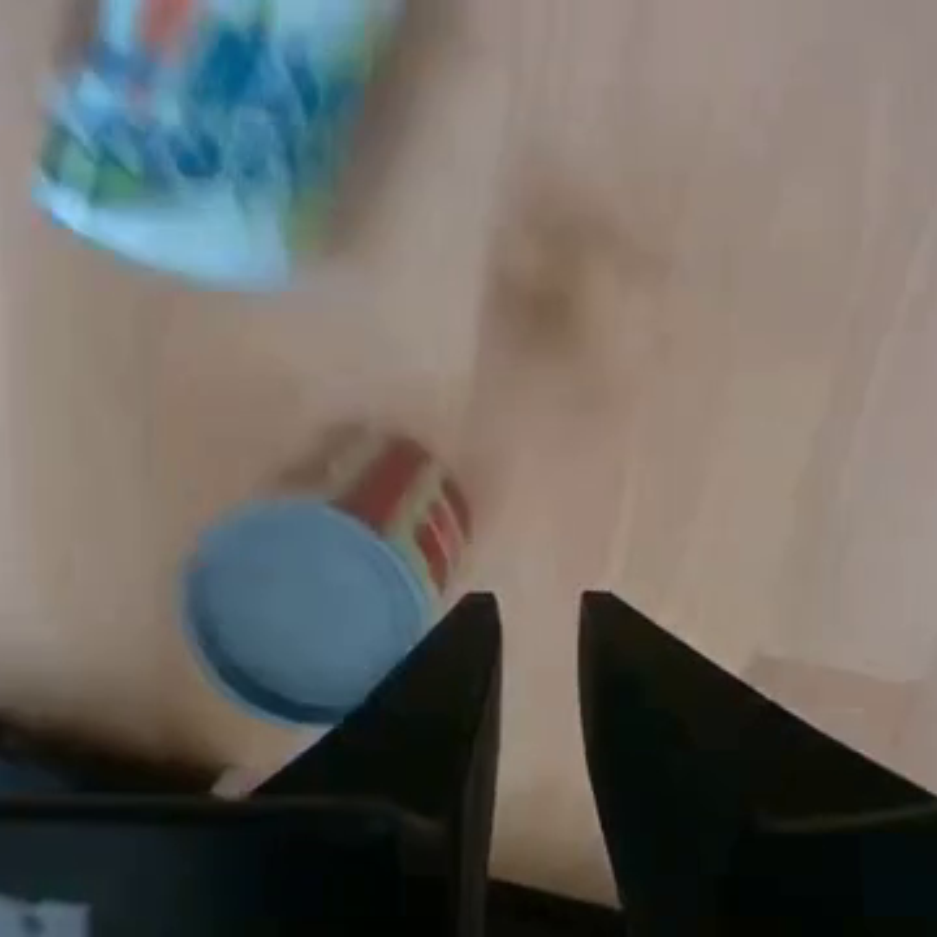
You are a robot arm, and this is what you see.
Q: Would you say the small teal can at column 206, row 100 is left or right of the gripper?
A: left
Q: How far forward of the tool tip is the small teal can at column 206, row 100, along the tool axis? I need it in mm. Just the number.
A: 79
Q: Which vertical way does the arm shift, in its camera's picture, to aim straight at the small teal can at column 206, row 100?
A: up
